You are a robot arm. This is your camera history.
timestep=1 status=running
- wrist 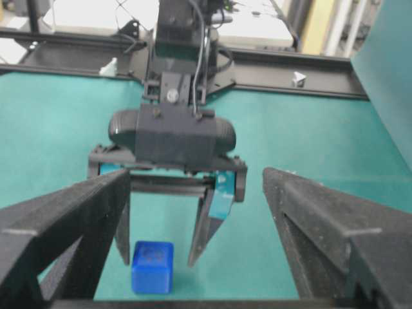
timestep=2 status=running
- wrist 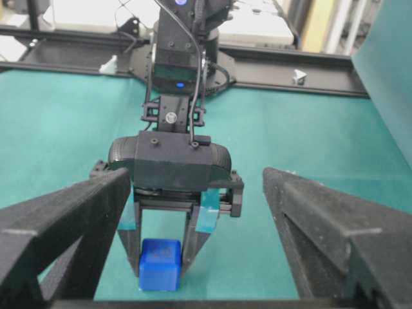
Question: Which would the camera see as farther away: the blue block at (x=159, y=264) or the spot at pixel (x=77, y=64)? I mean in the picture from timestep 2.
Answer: The spot at pixel (x=77, y=64)

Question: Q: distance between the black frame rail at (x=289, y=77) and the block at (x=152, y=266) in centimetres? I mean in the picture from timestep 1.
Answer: 55.2 cm

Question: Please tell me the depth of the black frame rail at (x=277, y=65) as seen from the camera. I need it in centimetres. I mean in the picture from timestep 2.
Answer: 84.0 cm

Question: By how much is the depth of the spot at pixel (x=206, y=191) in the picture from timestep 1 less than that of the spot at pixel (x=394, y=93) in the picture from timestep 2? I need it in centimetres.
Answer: 35.9 cm

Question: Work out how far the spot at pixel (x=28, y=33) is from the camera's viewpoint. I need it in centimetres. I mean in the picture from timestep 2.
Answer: 82.2 cm

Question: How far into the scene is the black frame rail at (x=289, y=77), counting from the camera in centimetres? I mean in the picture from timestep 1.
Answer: 81.7 cm

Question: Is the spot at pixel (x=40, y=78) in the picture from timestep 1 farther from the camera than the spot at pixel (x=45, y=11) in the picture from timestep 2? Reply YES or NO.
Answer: NO

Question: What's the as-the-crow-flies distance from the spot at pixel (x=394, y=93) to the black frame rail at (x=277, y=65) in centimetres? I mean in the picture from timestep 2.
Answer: 23.6 cm

